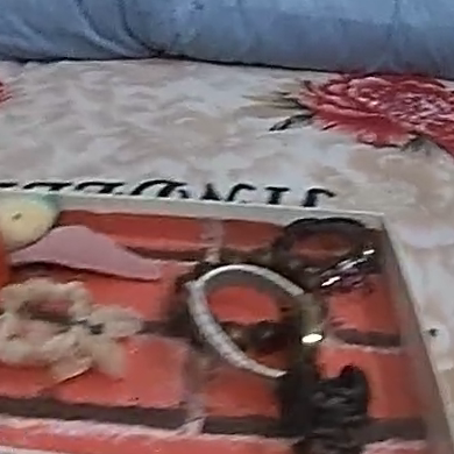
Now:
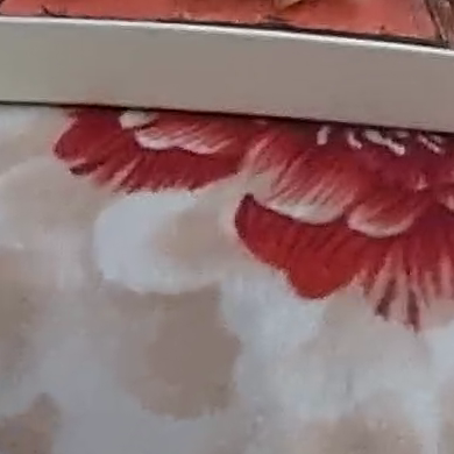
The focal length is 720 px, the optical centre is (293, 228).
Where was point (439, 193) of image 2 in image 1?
out of view
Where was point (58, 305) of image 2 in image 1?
out of view
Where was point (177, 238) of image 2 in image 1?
out of view
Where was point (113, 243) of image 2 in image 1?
out of view
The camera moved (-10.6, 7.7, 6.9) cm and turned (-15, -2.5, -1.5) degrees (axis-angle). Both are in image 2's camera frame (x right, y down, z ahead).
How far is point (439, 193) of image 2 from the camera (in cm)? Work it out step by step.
Same point in image 1: out of view, so can't triangulate
Estimated depth ≈ 23.5 cm
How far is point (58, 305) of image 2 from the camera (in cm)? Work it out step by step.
Same point in image 1: out of view, so can't triangulate
Estimated depth ≈ 18.7 cm
